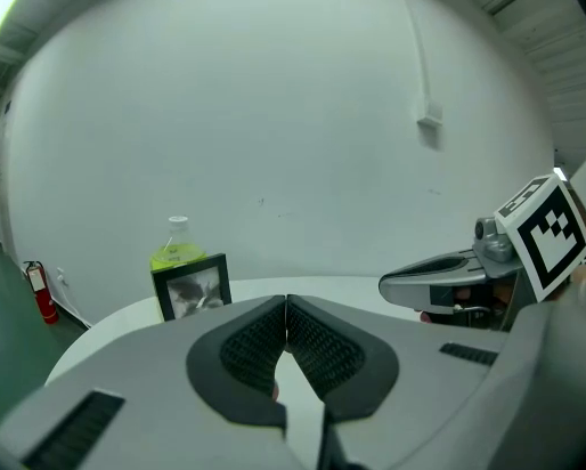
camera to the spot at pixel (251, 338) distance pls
~7.8 centimetres
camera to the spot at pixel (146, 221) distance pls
~48.5 centimetres
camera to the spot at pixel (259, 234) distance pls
~51.9 centimetres
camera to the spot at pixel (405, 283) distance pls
~13.9 centimetres
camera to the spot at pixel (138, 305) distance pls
~29.2 centimetres
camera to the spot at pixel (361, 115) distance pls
~43.2 centimetres
